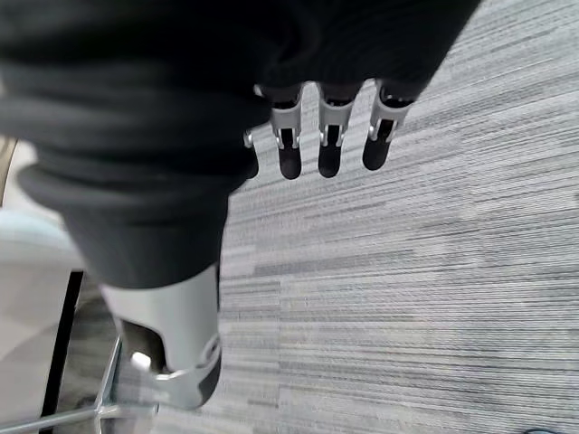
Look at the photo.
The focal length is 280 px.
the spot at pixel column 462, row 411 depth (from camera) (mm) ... 500
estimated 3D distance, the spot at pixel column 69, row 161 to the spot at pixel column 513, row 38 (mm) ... 826
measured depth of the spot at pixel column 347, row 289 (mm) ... 645
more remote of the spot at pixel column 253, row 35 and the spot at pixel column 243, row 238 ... spot at pixel column 243, row 238
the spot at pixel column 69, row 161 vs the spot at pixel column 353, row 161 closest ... spot at pixel column 69, row 161
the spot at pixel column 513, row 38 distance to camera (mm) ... 576
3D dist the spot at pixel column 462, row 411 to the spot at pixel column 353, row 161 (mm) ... 548
